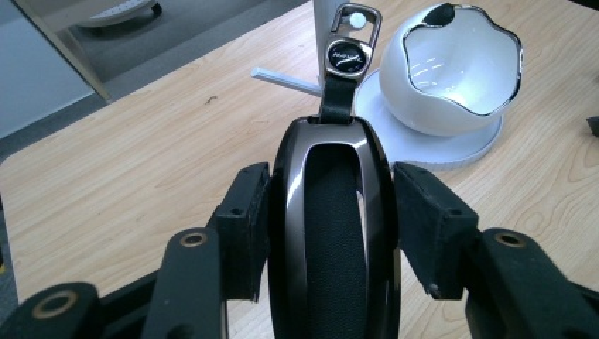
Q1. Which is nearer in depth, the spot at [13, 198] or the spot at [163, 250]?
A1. The spot at [163, 250] is in front.

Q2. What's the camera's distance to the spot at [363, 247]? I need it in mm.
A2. I'd say 92mm.

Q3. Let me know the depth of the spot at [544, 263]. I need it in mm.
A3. Roughly 60mm.

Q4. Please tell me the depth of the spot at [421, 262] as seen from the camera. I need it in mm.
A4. About 83mm.

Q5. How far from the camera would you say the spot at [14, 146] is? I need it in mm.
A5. 1215mm or so.

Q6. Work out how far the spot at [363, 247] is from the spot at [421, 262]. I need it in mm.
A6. It's about 17mm.

